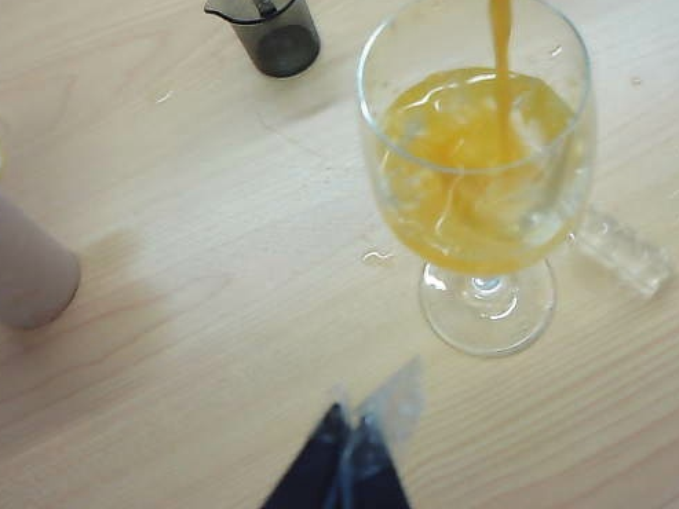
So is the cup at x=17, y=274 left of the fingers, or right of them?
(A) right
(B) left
B

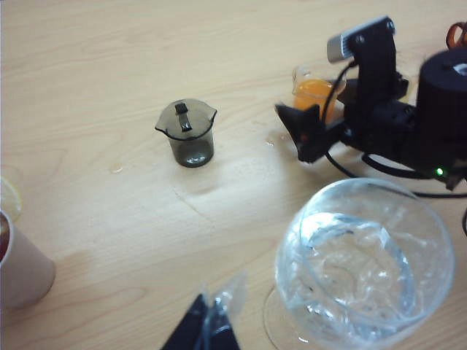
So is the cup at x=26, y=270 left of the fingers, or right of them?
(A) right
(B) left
B

